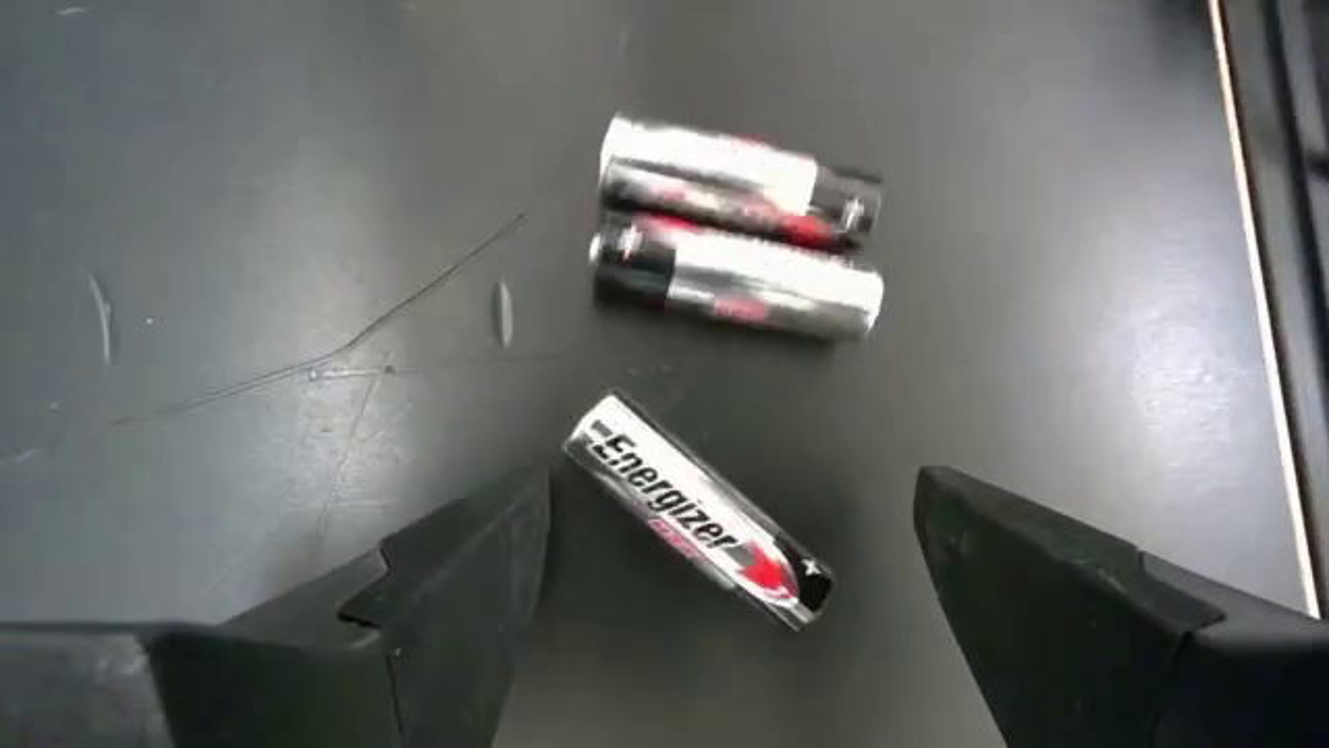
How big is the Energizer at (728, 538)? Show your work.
Actual size ≈ 5.4 cm
Edges: (582, 416), (819, 615)
Size in pixels = √((819 - 582)² + (615 - 416)²) = 309 px
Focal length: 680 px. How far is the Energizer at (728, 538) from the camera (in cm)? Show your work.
Depth = focal length · actual size / size in pixels = 680 · 5.4 / 309 = 11.9 cm
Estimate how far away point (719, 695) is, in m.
0.123
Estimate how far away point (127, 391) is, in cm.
11.0
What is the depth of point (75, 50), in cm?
11.5
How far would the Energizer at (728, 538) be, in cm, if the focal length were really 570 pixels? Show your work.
Depth = focal length · actual size / size in pixels = 570 · 5.4 / 309 = 10.0 cm
